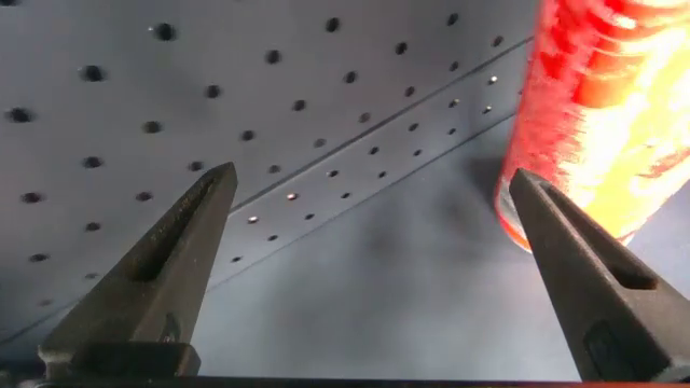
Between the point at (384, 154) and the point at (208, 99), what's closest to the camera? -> point at (208, 99)
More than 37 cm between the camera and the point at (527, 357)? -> no
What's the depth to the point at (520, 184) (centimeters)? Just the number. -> 11.9
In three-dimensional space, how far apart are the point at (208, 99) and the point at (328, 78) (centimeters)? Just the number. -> 4.8
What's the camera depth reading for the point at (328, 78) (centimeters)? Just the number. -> 14.4
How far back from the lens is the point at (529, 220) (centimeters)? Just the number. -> 11.3
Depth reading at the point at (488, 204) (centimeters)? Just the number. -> 20.3
